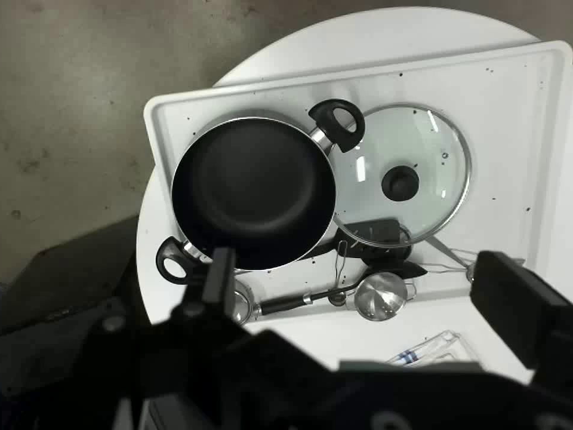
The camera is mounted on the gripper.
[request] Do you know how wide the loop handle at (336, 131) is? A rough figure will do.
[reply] My estimate is 8 centimetres.
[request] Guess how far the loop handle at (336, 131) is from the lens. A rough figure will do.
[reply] I'd say 60 centimetres.
